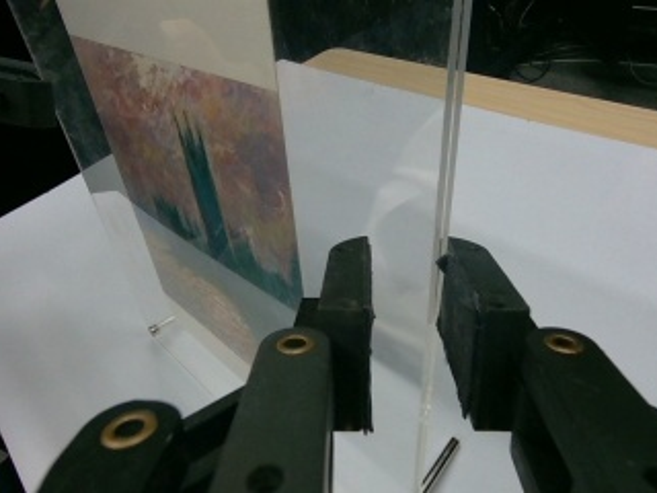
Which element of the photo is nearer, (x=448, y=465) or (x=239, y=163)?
(x=239, y=163)

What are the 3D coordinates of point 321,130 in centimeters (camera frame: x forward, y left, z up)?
(9.1, 0.1, 2.4)

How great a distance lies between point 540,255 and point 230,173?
264 mm

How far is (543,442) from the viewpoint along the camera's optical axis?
0.063 meters

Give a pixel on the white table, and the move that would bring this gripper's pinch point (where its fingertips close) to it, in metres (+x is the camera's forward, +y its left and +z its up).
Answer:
(629,237), offset (0.198, -0.203, 0.013)

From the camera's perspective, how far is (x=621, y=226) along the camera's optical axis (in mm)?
318

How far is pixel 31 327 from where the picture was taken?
0.391m

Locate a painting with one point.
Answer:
(204, 171)

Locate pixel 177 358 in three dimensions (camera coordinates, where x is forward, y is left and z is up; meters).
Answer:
(0.330, 0.107, -0.080)

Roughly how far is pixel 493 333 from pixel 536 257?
279 mm

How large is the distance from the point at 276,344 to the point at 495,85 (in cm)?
56.2

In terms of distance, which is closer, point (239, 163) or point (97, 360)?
point (239, 163)

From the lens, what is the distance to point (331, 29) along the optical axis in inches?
3.12

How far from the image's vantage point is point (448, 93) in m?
0.068

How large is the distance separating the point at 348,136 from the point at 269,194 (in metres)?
0.037

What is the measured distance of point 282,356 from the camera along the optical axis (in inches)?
2.46

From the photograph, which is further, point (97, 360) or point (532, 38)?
point (532, 38)

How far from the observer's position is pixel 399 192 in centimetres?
8.2

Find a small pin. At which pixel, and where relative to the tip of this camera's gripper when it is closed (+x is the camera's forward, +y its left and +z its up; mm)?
[440,461], offset (126, -42, -110)

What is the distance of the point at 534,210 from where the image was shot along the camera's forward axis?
35.0 cm
